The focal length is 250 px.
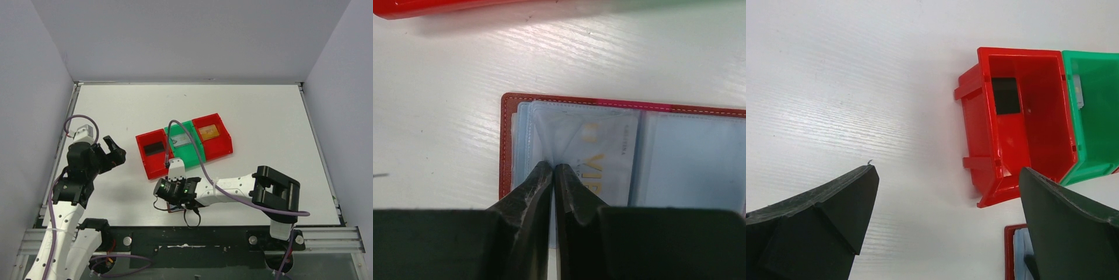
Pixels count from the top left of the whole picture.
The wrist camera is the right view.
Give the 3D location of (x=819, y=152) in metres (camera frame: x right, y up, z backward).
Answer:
(-0.117, -0.013, -0.275)

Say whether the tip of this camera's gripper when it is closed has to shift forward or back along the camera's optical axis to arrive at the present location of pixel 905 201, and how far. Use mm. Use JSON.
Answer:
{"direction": "forward", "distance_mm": 150}

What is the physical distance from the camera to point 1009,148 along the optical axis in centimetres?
35.0

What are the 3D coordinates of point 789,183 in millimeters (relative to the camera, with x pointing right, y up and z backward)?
(-142, -44, -264)

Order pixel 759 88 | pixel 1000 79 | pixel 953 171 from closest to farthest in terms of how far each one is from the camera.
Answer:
pixel 759 88, pixel 953 171, pixel 1000 79

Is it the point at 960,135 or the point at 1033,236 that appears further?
the point at 960,135

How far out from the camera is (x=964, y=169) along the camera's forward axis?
0.327m

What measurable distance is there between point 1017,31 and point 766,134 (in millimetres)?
351

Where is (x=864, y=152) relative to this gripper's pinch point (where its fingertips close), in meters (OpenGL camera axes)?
(-0.084, 0.004, -0.140)

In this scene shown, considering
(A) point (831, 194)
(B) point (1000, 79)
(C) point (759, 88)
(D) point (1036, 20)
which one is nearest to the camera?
(A) point (831, 194)

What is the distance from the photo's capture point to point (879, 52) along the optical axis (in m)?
0.305

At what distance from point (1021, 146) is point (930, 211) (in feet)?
0.526

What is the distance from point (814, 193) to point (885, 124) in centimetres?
20.2

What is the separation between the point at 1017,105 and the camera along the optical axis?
14.21 inches

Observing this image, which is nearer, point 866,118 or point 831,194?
point 831,194

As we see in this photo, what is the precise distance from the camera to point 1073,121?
0.967 feet

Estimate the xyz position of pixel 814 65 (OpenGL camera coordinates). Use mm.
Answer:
(-125, 80, -281)

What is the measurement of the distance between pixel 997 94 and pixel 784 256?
12.73 inches

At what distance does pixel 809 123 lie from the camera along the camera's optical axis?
27.4 centimetres

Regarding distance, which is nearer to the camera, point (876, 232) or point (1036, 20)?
point (876, 232)

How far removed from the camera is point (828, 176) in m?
0.276

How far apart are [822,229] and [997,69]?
0.900ft

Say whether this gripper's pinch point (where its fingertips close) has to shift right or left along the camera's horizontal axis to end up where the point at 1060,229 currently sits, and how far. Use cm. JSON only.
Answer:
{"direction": "right", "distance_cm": 3.6}

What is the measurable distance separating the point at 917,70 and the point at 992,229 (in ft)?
0.753

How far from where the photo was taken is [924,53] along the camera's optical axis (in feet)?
1.061

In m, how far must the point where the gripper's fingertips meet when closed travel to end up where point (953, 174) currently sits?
0.176

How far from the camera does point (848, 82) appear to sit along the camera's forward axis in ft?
0.954
